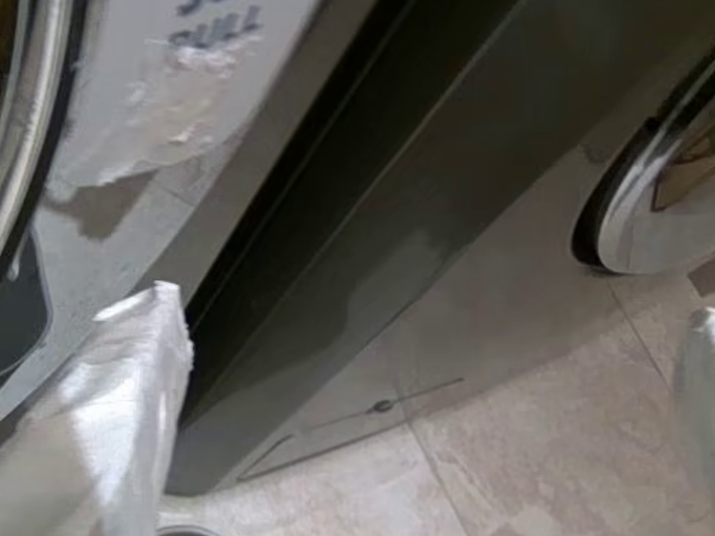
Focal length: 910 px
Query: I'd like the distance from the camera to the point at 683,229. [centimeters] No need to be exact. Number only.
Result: 51
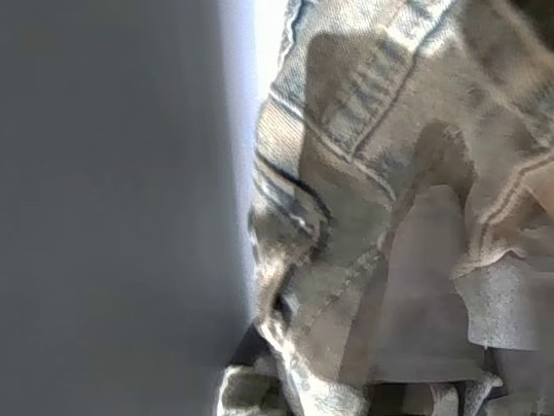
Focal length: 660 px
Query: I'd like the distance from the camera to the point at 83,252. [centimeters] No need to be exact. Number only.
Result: 19
